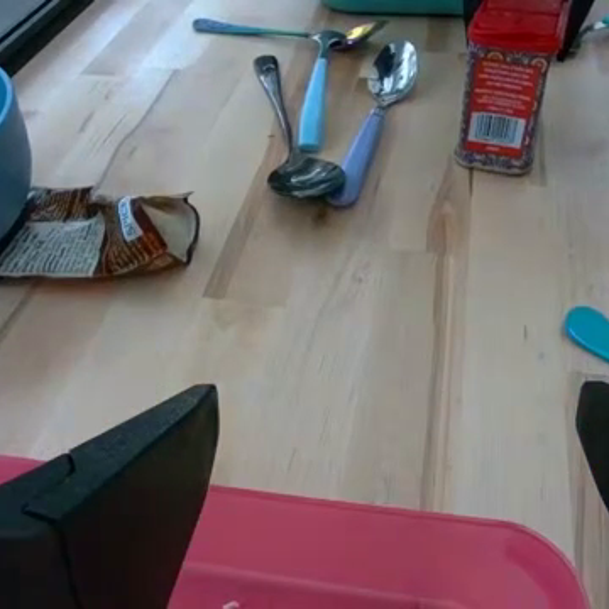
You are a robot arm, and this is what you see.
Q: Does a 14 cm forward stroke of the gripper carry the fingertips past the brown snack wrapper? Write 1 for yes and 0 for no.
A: 0
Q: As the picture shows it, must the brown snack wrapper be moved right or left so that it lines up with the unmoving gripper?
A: right
